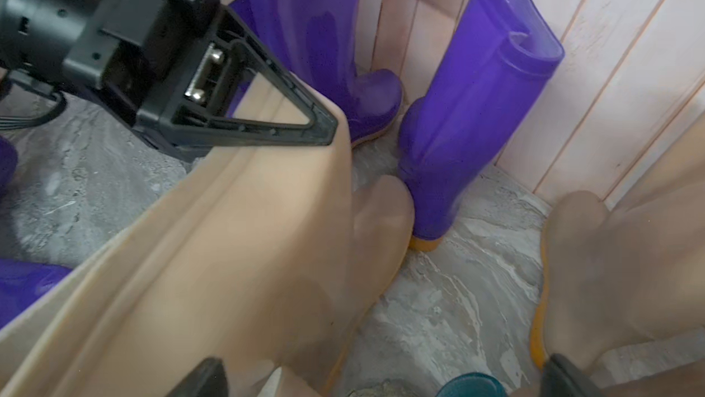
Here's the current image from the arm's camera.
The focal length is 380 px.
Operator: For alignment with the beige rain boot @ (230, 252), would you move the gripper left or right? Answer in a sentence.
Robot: In the photo, the beige rain boot @ (230, 252) is found to the left of the gripper.
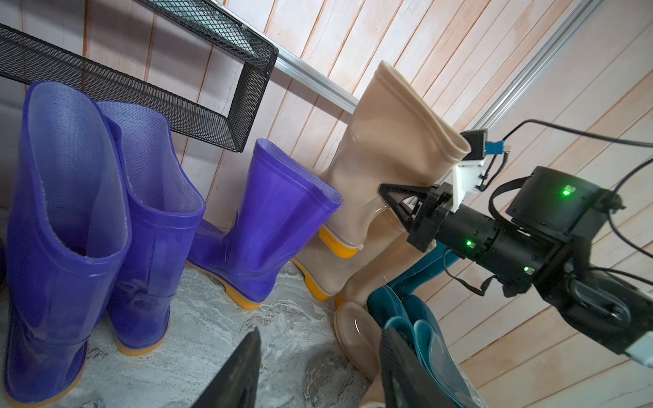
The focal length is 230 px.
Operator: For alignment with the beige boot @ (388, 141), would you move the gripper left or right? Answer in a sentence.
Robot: In the photo, the beige boot @ (388, 141) is found to the right of the gripper.
